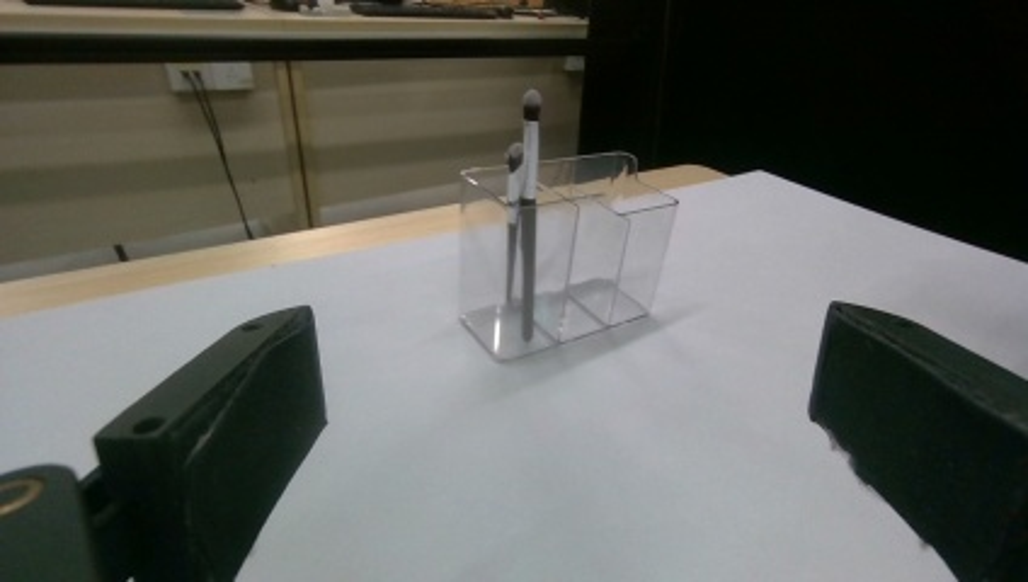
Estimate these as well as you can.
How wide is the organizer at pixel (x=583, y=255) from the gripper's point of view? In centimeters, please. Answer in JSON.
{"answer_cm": 13.5}
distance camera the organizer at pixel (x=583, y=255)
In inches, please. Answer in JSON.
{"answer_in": 11.9}
